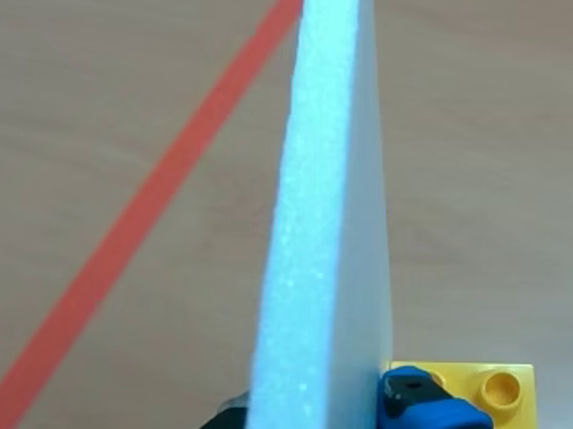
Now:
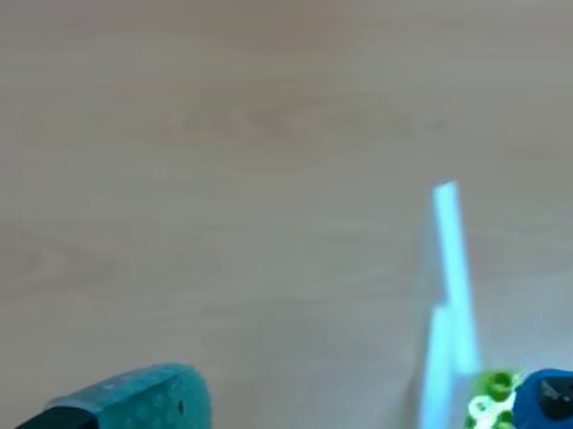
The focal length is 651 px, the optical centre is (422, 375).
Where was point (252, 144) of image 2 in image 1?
out of view
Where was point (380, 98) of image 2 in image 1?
out of view
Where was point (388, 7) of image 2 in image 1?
out of view
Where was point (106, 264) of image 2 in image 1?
[440, 253]
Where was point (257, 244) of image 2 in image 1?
out of view
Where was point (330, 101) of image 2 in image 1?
out of view
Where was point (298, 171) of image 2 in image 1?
out of view
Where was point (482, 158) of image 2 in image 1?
out of view
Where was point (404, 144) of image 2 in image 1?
out of view
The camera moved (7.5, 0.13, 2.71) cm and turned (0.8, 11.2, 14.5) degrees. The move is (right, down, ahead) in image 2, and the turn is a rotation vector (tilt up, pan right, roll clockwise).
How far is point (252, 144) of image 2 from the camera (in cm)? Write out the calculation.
In image 1: out of view, so can't triangulate
Depth by eye: about 33.8 cm
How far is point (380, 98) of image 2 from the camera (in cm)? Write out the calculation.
In image 1: out of view, so can't triangulate
Depth by eye: about 36.1 cm
